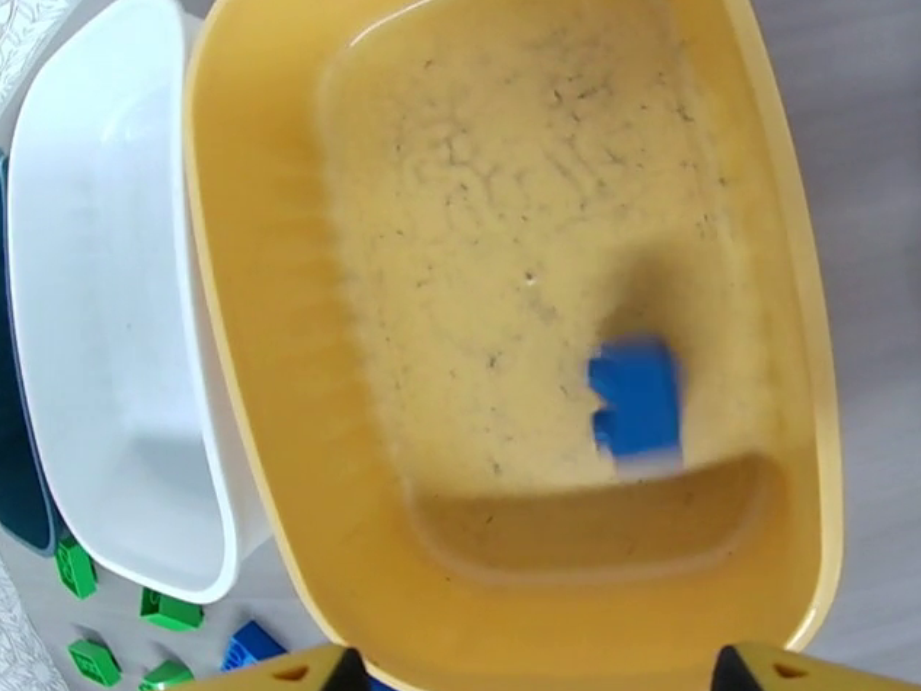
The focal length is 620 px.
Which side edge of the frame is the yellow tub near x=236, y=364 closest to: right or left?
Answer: left
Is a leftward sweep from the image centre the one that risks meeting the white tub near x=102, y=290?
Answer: yes
